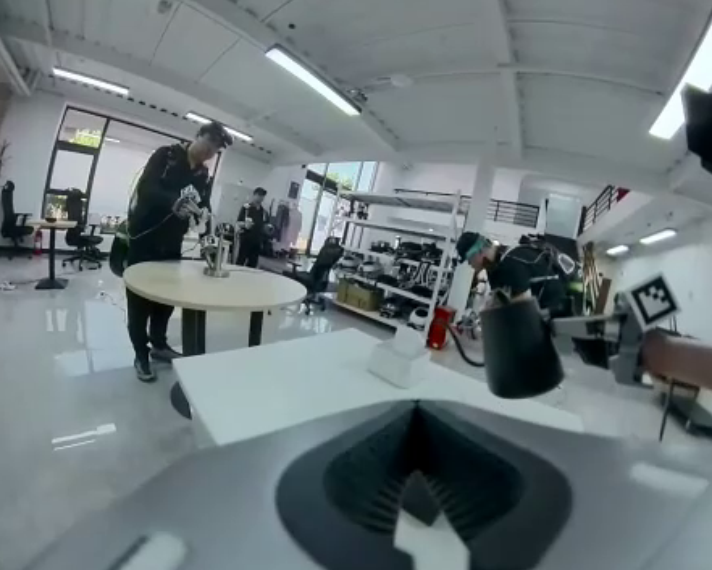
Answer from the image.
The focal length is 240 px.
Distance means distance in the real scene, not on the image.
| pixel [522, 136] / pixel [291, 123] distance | 3556 millimeters |
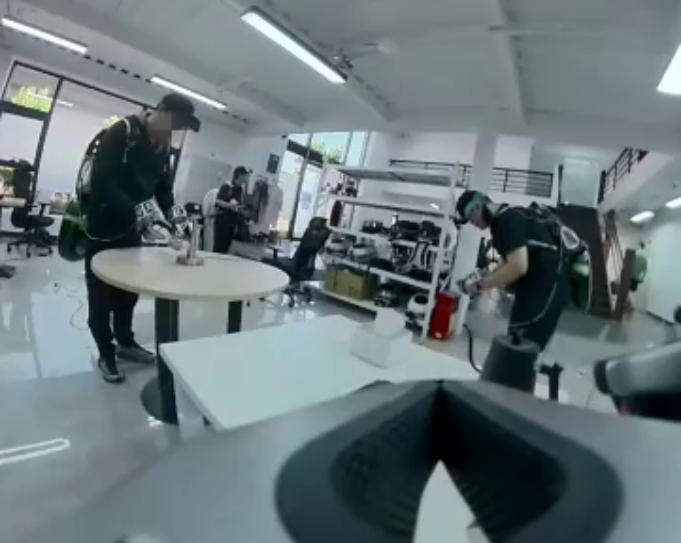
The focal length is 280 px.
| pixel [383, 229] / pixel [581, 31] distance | 2720 millimeters |
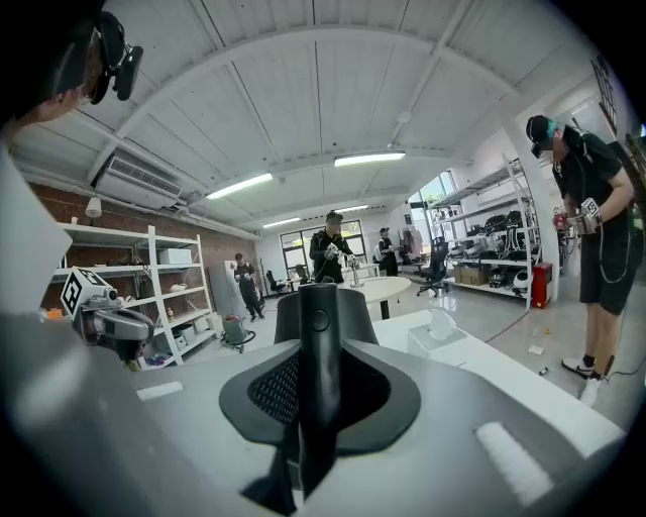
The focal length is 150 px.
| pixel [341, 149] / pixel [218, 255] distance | 3891 millimeters |
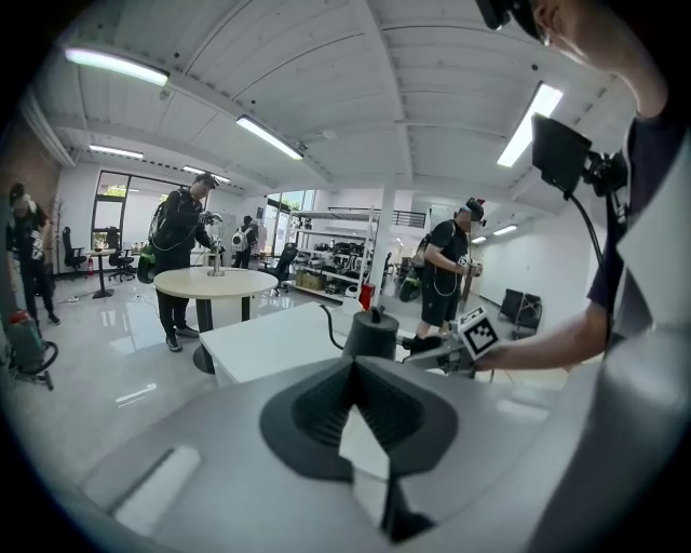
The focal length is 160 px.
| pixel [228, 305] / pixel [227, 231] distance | 3426 millimeters |
